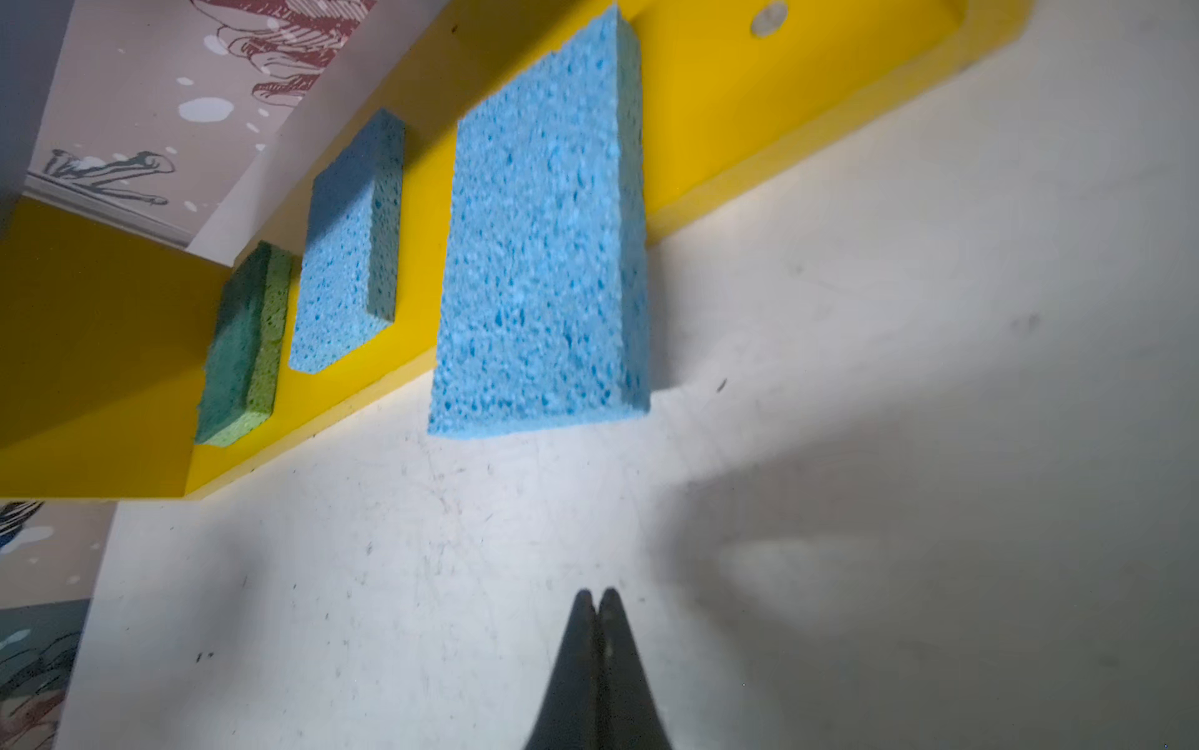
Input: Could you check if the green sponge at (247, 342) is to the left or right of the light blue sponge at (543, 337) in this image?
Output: left
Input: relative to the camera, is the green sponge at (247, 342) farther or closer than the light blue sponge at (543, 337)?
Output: farther
